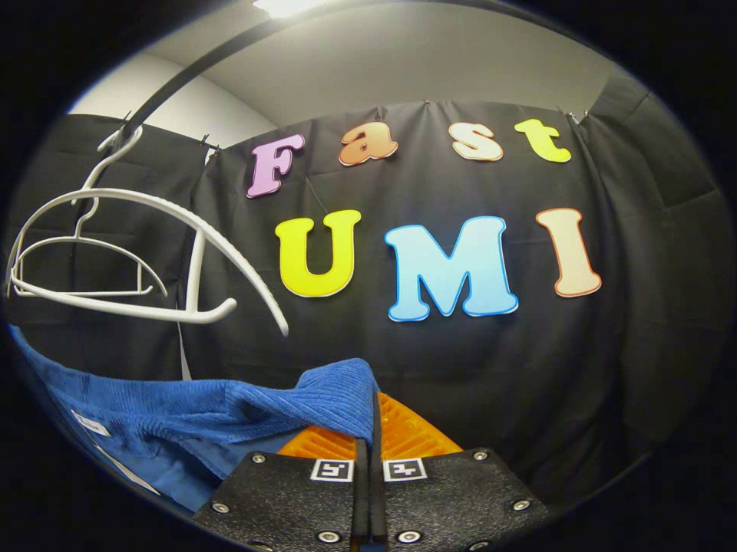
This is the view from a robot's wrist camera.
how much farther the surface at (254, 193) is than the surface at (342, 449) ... 80.1 cm
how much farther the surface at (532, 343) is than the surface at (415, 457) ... 44.5 cm
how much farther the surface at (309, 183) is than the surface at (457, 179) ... 14.5 cm
